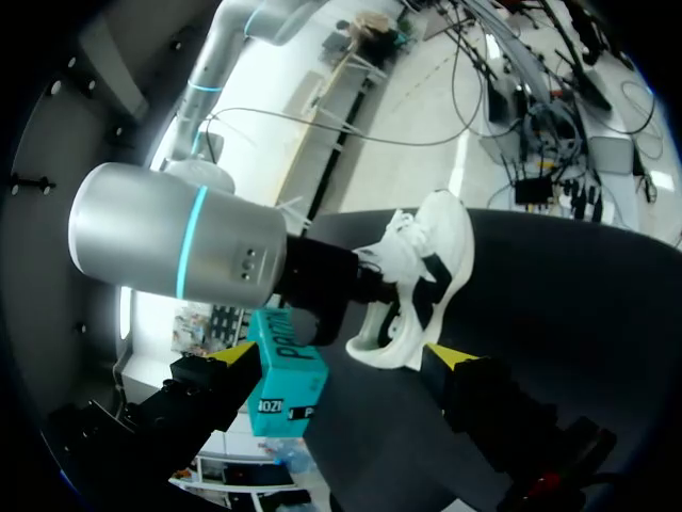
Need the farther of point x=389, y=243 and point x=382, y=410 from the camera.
Point x=382, y=410.
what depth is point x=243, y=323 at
110.8 inches.
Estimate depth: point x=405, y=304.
10.9 inches.
